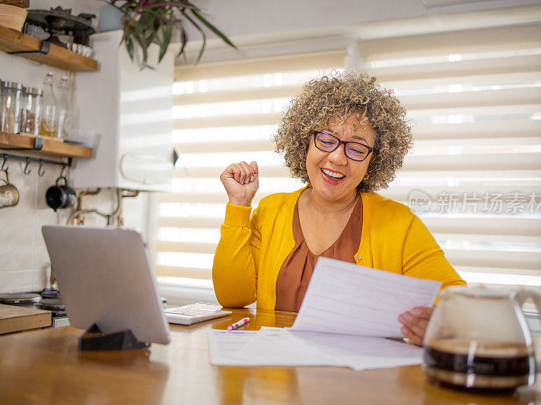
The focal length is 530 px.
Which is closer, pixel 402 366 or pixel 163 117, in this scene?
pixel 402 366

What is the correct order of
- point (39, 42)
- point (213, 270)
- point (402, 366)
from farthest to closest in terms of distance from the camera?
1. point (39, 42)
2. point (213, 270)
3. point (402, 366)

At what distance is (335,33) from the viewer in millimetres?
2666

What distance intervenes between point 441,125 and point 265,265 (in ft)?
4.24

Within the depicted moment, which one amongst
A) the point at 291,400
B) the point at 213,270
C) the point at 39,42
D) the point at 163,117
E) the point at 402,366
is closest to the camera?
the point at 291,400

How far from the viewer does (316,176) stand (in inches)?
66.1

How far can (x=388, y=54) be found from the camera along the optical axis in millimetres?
2612

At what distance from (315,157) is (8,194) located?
1404 mm

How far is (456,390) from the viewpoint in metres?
0.74

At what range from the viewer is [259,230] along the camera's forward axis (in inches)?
68.1

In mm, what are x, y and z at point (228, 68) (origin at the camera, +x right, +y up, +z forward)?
(-236, 758, 2972)

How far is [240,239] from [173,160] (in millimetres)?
1490

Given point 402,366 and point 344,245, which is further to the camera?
point 344,245

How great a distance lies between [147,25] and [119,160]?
2.22ft

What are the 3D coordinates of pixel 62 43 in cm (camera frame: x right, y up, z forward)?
(-98, 75, 248)

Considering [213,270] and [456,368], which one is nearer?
[456,368]

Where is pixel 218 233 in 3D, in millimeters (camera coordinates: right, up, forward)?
(-288, -174, 2941)

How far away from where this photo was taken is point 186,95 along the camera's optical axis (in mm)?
3053

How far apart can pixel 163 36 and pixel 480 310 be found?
7.39 ft

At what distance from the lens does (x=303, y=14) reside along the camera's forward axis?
2.64 m

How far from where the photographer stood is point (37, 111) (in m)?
2.35

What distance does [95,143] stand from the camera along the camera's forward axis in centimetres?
261

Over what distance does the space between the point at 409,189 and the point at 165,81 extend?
1.42 metres
